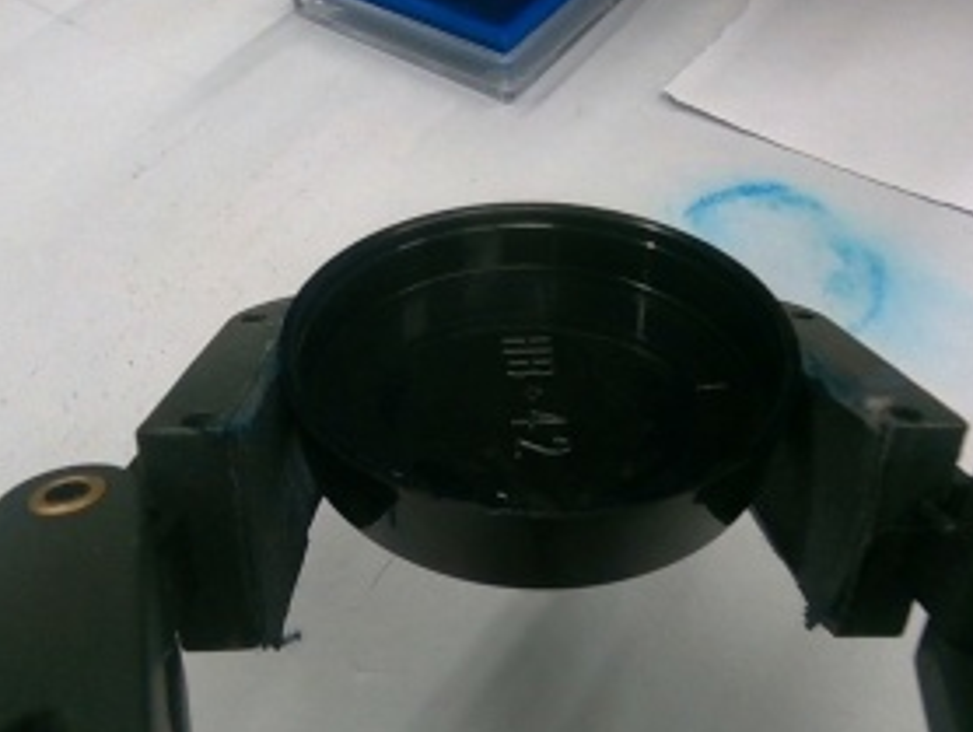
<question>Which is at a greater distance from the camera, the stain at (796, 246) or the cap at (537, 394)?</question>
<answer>stain</answer>
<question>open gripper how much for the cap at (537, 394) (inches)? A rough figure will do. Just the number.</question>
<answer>2</answer>
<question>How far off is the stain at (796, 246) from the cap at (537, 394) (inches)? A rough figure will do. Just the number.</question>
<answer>4</answer>
